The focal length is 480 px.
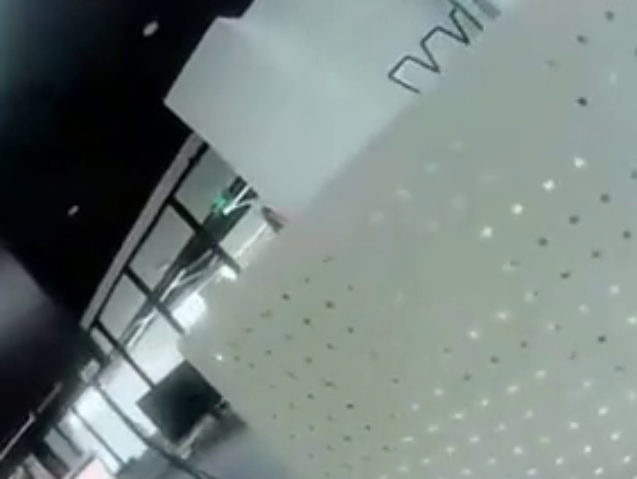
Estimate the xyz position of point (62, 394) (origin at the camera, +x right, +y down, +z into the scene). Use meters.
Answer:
(-0.312, 0.180, 0.500)

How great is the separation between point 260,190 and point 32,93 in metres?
1.485

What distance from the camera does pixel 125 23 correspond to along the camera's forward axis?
2.309 meters

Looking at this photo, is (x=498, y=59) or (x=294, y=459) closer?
(x=498, y=59)

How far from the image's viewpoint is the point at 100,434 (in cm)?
558.9

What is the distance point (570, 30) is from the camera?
0.759 ft

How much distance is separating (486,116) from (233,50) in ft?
9.360

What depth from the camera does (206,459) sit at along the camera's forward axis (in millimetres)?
2432

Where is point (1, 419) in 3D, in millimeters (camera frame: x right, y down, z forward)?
(-420, 223, 500)

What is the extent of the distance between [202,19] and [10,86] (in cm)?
123.3

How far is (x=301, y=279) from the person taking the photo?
359mm

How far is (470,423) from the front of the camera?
0.337 m

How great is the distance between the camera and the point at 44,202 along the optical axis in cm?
297.6

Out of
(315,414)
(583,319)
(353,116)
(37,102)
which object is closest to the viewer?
(583,319)

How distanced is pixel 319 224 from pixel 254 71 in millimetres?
2717

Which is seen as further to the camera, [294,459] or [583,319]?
[294,459]

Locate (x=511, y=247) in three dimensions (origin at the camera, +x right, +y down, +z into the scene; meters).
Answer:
(0.123, -0.001, 0.288)

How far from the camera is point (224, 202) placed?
406.0 cm

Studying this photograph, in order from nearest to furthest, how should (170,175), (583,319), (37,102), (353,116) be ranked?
1. (583,319)
2. (37,102)
3. (353,116)
4. (170,175)

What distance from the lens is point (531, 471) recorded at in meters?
0.326

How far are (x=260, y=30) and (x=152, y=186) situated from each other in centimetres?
187.7

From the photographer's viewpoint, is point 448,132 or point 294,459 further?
point 294,459

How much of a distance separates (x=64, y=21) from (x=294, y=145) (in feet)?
4.839
